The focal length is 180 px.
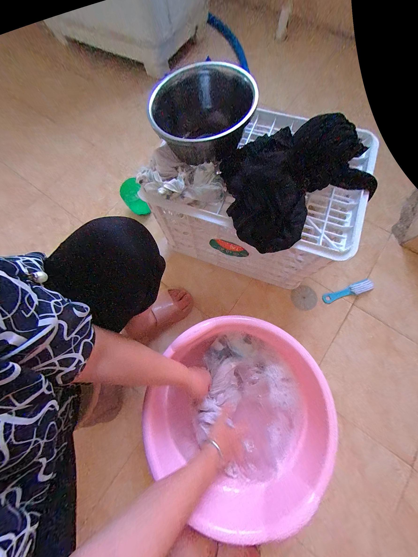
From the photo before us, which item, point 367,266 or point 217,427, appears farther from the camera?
point 367,266

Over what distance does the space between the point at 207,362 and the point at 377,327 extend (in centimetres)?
52.8

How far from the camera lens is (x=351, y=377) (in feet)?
1.702

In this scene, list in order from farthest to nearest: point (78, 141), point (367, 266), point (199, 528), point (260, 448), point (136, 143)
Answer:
1. point (136, 143)
2. point (78, 141)
3. point (367, 266)
4. point (260, 448)
5. point (199, 528)

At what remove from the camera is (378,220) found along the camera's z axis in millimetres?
633

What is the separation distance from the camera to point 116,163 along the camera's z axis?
86.3 cm

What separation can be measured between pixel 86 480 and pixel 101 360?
0.494m

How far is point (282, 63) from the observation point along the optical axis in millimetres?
971

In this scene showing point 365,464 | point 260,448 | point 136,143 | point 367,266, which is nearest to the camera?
point 260,448

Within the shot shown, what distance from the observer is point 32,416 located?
0.154 meters

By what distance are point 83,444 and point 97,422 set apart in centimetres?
9.4

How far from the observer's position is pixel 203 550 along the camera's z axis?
1.182ft

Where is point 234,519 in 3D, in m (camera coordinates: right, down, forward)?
(0.048, 0.463, 0.343)

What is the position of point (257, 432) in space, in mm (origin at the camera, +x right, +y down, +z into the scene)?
(118, 373, 431)

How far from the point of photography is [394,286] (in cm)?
58.1

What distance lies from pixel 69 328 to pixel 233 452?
0.469m

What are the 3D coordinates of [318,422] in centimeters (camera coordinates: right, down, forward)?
(25.0, 32.8, 40.7)

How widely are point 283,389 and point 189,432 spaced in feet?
0.833

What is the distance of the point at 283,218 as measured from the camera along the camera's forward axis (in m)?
0.350

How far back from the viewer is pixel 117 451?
0.504 m

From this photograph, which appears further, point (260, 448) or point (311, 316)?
point (311, 316)

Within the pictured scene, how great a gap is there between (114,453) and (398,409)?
2.636ft
